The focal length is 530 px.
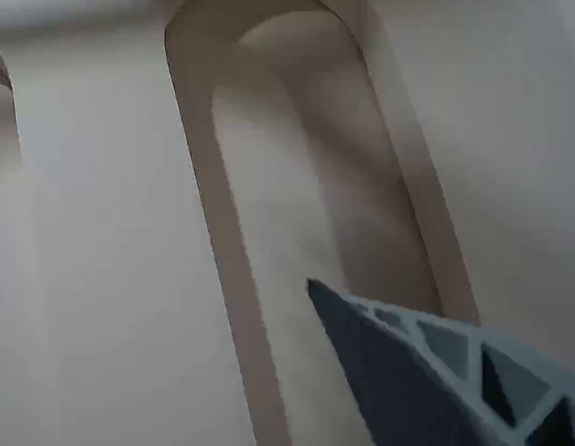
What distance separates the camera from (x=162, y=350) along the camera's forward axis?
4.702 ft

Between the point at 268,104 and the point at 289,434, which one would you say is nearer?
the point at 289,434

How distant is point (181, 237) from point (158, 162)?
231 millimetres

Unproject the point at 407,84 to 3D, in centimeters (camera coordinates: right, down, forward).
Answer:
(41.8, -46.0, 184.6)

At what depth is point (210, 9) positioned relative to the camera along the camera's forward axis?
72.84 inches

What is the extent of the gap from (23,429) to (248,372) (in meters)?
0.70

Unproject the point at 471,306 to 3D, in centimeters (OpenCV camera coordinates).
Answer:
(58.5, 26.6, 180.7)

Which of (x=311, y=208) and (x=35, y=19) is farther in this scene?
(x=311, y=208)

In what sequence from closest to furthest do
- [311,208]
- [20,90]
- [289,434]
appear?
[20,90]
[289,434]
[311,208]

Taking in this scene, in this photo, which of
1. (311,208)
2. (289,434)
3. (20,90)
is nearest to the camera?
(20,90)

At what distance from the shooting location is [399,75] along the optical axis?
1856 millimetres

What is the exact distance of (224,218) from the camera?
1747 mm

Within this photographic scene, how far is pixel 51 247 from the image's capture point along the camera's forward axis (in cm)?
136.4

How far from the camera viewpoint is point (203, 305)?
4.888ft

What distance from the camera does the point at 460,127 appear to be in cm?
188.8

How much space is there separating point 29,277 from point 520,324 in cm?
156.2

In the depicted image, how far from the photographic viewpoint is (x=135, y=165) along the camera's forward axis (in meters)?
1.48

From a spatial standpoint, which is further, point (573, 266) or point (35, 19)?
point (573, 266)

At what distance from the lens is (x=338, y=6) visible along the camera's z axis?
1.97 metres

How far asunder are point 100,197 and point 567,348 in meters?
1.60

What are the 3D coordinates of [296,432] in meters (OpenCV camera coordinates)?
(0.040, 0.657, 1.724)

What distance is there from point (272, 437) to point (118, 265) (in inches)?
28.94

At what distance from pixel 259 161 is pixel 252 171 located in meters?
0.04
